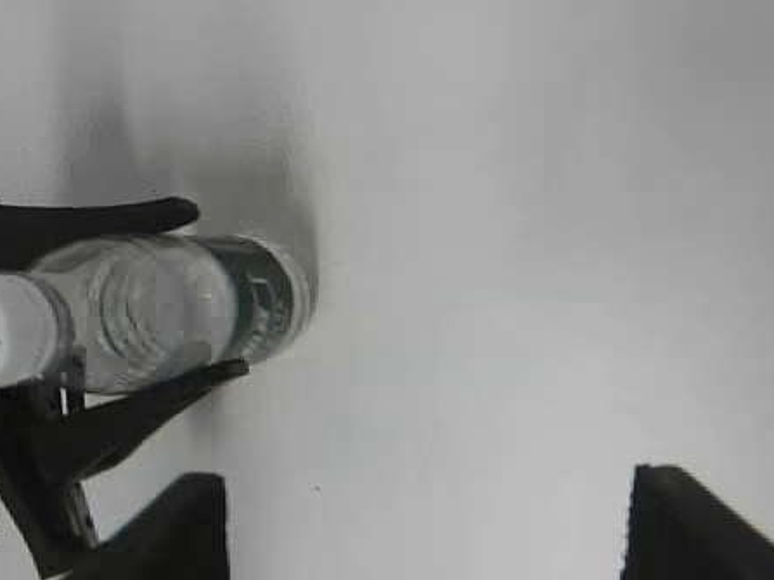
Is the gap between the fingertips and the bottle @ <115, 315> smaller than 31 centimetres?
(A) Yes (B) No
A
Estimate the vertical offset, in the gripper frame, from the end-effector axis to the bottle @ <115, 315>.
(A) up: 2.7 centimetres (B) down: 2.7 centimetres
B
